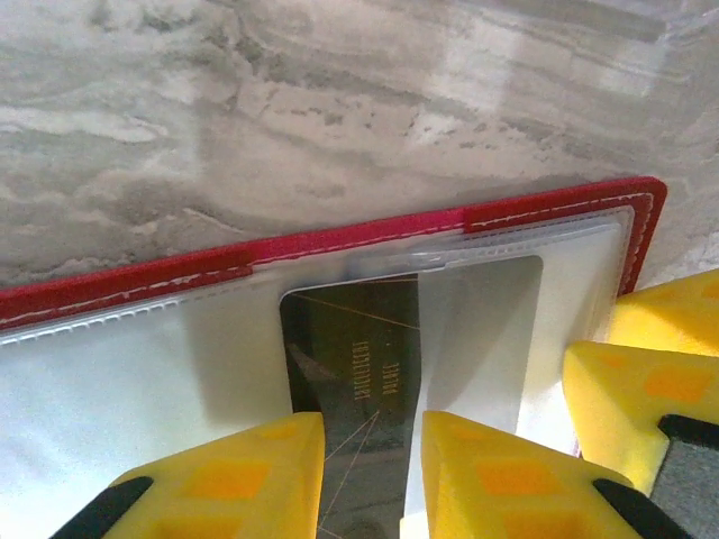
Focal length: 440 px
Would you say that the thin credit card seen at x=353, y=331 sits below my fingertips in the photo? no
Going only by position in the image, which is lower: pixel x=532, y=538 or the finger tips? pixel x=532, y=538
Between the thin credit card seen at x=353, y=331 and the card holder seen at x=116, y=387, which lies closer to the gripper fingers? thin credit card
